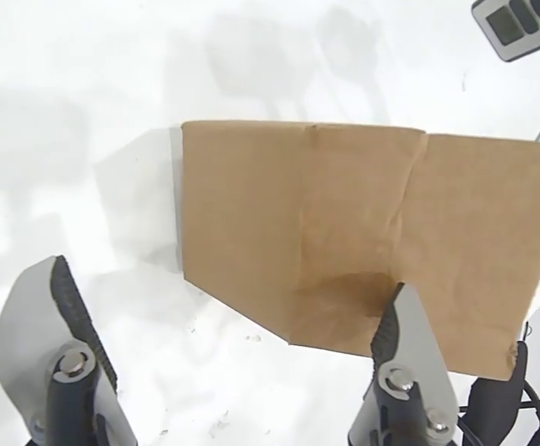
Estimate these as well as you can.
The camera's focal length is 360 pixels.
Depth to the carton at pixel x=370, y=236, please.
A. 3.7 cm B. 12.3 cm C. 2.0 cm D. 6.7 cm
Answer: B.
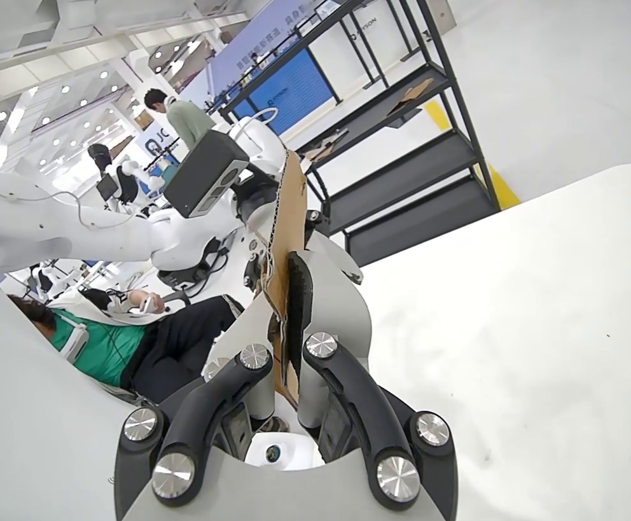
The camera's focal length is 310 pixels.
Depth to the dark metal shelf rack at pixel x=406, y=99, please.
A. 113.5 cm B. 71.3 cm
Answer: A.
